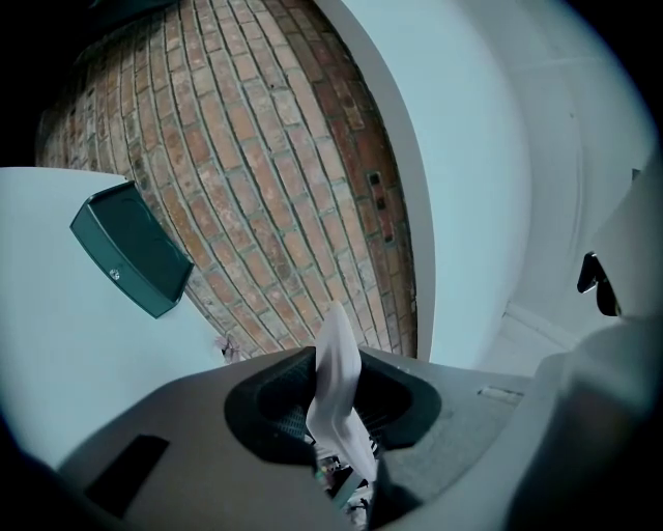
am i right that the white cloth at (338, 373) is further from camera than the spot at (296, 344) no
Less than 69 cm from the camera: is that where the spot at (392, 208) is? yes
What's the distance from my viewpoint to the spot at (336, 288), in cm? 50.9 cm
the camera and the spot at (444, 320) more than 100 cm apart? no
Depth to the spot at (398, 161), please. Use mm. 374 mm
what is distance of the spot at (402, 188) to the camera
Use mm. 419 mm
